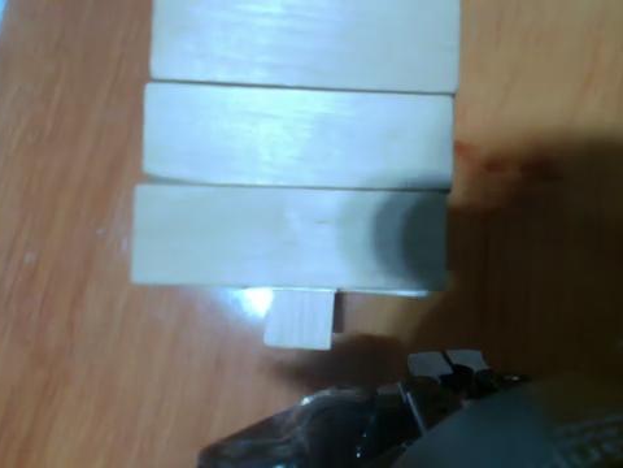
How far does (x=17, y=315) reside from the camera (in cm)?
26.0

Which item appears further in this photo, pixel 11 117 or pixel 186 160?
pixel 11 117

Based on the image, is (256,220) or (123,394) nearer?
(256,220)

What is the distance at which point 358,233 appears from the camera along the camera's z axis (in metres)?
0.141

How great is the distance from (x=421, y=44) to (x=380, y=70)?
12 mm

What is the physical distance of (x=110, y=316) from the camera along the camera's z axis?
260mm

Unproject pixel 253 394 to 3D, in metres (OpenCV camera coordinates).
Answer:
(-0.025, 0.070, 0.257)

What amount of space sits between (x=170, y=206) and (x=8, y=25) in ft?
0.594

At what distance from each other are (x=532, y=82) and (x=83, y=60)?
199mm

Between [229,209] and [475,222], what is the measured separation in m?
0.149

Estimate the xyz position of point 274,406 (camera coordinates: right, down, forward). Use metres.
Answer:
(-0.016, 0.075, 0.257)

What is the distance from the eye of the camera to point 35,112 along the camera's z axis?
10.42 inches

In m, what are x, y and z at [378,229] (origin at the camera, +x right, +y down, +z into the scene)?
(0.016, -0.001, 0.141)

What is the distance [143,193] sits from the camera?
0.141 meters

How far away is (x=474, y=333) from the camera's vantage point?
25.6 centimetres

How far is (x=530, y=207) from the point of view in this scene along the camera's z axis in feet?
0.846

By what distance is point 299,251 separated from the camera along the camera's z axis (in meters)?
0.142

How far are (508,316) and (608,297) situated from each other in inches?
1.80

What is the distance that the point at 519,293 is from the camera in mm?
257

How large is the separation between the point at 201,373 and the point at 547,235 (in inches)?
6.44
